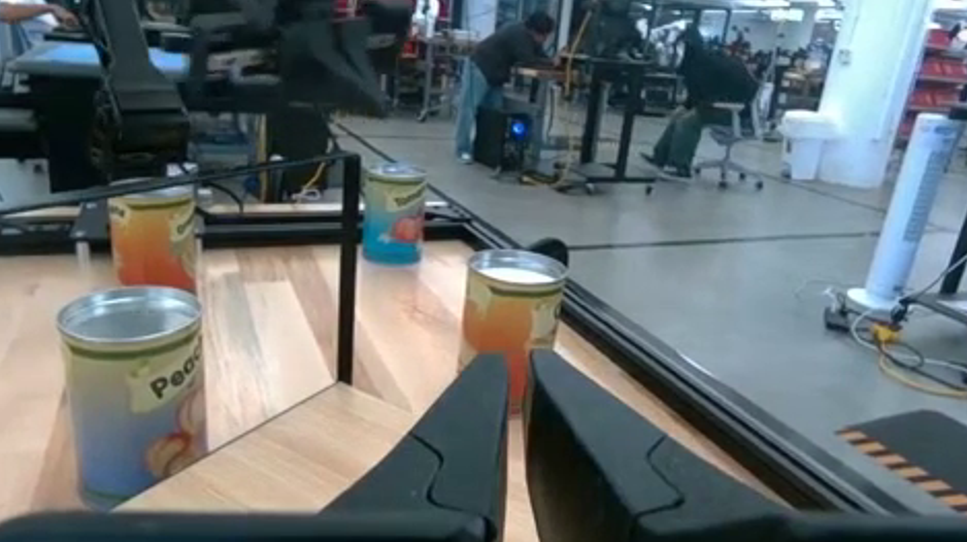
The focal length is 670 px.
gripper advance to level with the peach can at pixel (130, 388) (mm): 178
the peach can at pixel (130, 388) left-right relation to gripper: left
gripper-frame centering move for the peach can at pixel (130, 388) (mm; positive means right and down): -163, 107
